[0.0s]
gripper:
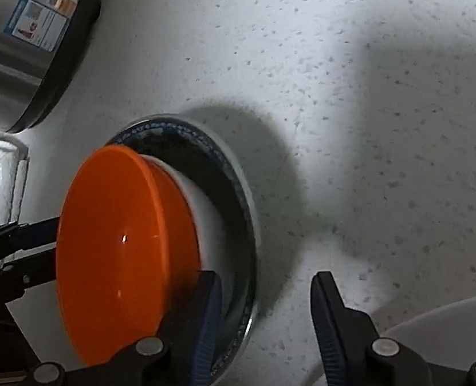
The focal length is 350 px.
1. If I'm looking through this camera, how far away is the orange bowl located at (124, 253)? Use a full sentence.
Seen from the camera, the orange bowl located at (124, 253) lies at a depth of 18.9 centimeters.
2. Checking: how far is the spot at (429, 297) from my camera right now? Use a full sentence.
Looking through the camera, the spot at (429, 297) is about 12.2 centimeters away.
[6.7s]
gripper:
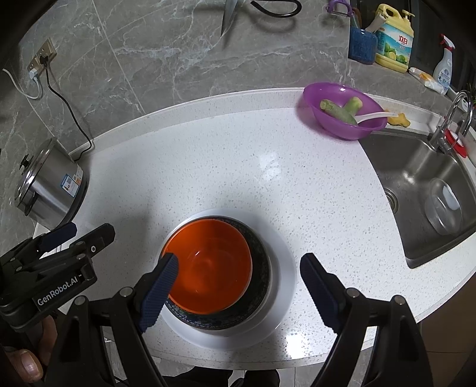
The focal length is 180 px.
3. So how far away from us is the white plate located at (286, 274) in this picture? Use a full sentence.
The white plate located at (286, 274) has a depth from the camera of 20.7 centimeters.
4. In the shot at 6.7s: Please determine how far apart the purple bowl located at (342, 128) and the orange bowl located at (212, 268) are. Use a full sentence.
The vector from the purple bowl located at (342, 128) to the orange bowl located at (212, 268) has a length of 32.8 centimeters.
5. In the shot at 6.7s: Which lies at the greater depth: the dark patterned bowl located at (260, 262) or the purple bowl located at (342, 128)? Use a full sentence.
Between the dark patterned bowl located at (260, 262) and the purple bowl located at (342, 128), the more distant from the lens is the purple bowl.
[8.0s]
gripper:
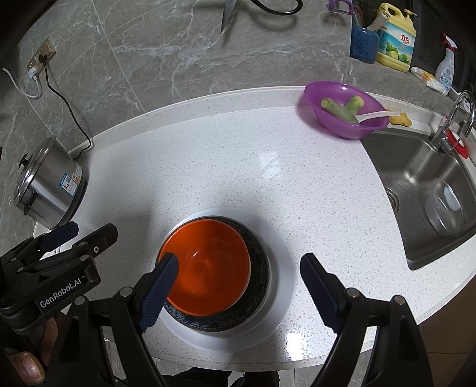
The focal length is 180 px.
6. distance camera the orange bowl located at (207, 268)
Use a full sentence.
The orange bowl located at (207, 268) lies at roughly 19.3 centimeters from the camera.
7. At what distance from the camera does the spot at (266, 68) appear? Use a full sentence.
The range from the camera to the spot at (266, 68) is 33.1 centimeters.
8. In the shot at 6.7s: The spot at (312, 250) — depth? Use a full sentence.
The spot at (312, 250) has a depth from the camera of 23.3 centimeters.
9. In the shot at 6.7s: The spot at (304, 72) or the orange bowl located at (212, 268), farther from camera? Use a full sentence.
Of the pair the spot at (304, 72) and the orange bowl located at (212, 268), the one farther out is the spot at (304, 72).
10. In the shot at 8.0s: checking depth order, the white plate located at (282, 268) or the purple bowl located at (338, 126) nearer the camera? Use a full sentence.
From the camera's viewpoint, the closer of the white plate located at (282, 268) and the purple bowl located at (338, 126) is the white plate.
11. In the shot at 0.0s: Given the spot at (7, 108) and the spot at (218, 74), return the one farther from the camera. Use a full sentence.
From the camera's viewpoint, the farther of the spot at (7, 108) and the spot at (218, 74) is the spot at (7, 108).
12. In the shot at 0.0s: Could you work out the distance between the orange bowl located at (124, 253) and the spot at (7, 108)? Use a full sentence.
The distance from the orange bowl located at (124, 253) to the spot at (7, 108) is 23.9 centimeters.
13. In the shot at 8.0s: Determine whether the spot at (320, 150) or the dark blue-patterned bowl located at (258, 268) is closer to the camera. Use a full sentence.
The nearer to the camera, of the spot at (320, 150) and the dark blue-patterned bowl located at (258, 268), is the dark blue-patterned bowl located at (258, 268).
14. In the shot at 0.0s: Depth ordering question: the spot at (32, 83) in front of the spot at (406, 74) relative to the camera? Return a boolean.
False
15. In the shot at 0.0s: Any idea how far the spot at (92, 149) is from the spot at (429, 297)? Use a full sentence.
The segment joining the spot at (92, 149) and the spot at (429, 297) has a length of 26.1 centimeters.
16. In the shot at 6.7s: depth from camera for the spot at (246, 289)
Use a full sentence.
The spot at (246, 289) sits 16.8 centimeters from the camera.
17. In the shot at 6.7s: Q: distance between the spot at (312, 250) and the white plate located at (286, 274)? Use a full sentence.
The white plate located at (286, 274) lies at a distance from the spot at (312, 250) of about 5.7 centimeters.
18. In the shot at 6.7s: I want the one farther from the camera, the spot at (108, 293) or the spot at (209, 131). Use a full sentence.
Of the spot at (108, 293) and the spot at (209, 131), the one with the larger depth is the spot at (209, 131).
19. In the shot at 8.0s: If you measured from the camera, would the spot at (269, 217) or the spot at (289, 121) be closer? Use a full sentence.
Of the spot at (289, 121) and the spot at (269, 217), the one nearer the lens is the spot at (269, 217).
